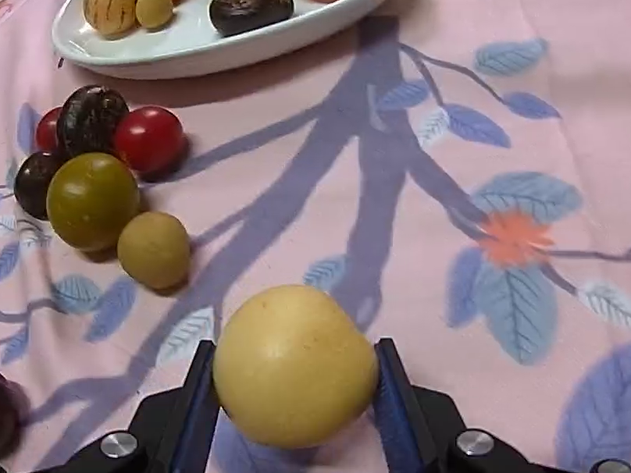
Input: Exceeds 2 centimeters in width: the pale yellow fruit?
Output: Yes
